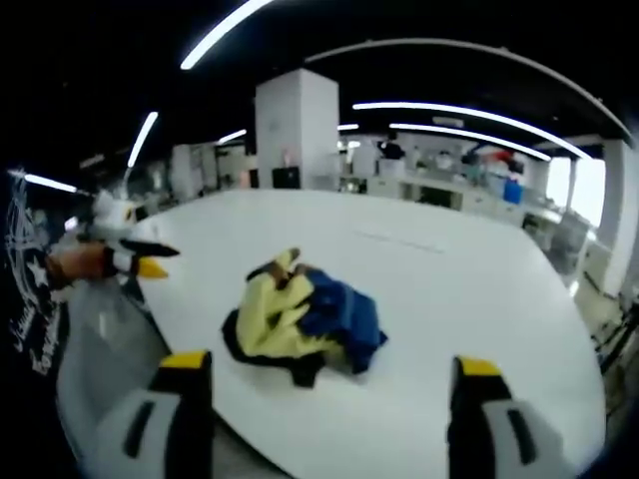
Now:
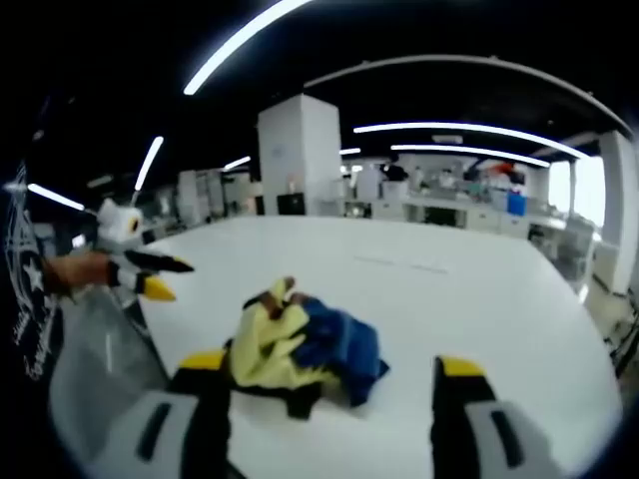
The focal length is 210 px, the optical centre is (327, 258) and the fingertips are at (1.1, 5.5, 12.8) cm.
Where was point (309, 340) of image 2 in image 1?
[314, 309]
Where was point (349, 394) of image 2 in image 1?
[352, 362]
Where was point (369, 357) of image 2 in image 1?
[370, 327]
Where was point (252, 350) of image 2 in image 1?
[258, 320]
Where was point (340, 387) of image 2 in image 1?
[343, 355]
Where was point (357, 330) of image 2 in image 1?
[359, 302]
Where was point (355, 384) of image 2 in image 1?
[357, 353]
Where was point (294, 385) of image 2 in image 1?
[299, 354]
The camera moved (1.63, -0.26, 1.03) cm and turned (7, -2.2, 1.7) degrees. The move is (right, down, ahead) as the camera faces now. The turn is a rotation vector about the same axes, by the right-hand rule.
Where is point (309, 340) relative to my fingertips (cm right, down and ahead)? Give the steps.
Same point in image 1: (314, 309)
Lens distortion: small
With the camera's turn undone = (314, 309) rotated by (-7, 2.2, -1.7) degrees = (324, 337)
Shift in x = 324 − 309 = 15 px
Pixels from centre = 324 − 327 = -3 px
Depth = (focal length × move right − pixels from centre × move ahead) ÷ shift = (210 × 1.63 − (-3) × 1.03) ÷ 15 = (342.3 − (-3.09)) ÷ 15 = 345.39 ÷ 15 = 23.0 cm
Right of the camera ≈ -2.1 cm
Down from the camera ≈ 9.5 cm
From the fingertips = (right, down, depth) − fingertips = (-2.1, 9.5, 23.0) − (1.1, 5.5, 12.8) = (-3.2, 4.0, 10.2) cm
Between the fingers? no
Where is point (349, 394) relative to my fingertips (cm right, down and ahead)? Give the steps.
Same point in image 1: (352, 362)
Lens distortion: too large to triangulate
Depth by eye ≈ 19.7 cm
Right of the camera ≈ 2.5 cm
Down from the camera ≈ 15.2 cm
From the fingertips = (right, down, depth) − fingertips = (2.5, 15.2, 19.7) − (1.1, 5.5, 12.8) = (1.4, 9.7, 6.9) cm
Between the fingers? no
